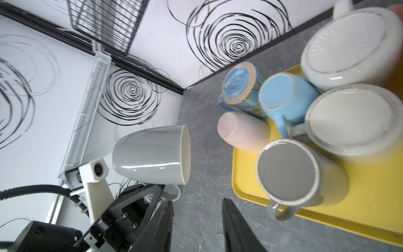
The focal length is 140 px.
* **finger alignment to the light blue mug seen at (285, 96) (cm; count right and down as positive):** (+13, -3)
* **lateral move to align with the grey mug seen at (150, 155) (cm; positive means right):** -6
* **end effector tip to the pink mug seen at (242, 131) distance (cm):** 21
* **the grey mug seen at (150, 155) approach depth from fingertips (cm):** 9
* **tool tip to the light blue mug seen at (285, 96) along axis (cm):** 14
